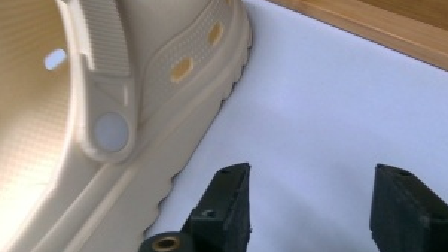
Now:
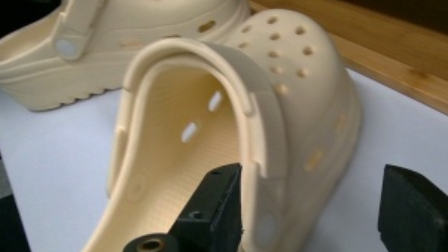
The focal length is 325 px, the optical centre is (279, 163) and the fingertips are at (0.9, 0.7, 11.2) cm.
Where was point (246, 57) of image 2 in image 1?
out of view
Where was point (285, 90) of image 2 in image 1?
out of view
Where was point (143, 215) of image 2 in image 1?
out of view
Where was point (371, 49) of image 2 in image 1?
out of view
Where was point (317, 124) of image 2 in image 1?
[182, 30]
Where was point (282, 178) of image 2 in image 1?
[125, 76]
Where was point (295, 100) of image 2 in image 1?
[150, 3]
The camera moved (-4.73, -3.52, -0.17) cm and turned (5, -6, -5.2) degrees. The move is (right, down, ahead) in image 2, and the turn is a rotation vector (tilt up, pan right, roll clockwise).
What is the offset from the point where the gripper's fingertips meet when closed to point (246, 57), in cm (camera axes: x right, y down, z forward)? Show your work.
In image 1: out of view, so can't triangulate
Depth by eye ≈ 14.9 cm
Right of the camera = (x - centre x) · depth / focal length = (246 - 279) · 14.9 / 325 = -1.5 cm
Down from the camera = (y - centre y) · depth / focal length = (57 - 163) · 14.9 / 325 = -4.9 cm
Offset = (right, down, depth) - fingertips = (-1.5, -4.9, 14.9) - (0.9, 0.7, 11.2) = (-2.4, -5.6, 3.7) cm
Would closing now pinch that exact spot? no
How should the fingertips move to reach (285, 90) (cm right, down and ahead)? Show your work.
In image 1: out of view, so can't triangulate
Depth by eye ≈ 17.0 cm
Right of the camera = (x - centre x) · depth / focal length = (285 - 279) · 17.0 / 325 = 0.3 cm
Down from the camera = (y - centre y) · depth / focal length = (90 - 163) · 17.0 / 325 = -3.8 cm
Offset = (right, down, depth) - fingertips = (0.3, -3.8, 17.0) - (0.9, 0.7, 11.2) = (-0.6, -4.5, 5.8) cm
Would closing now pinch that exact spot? no
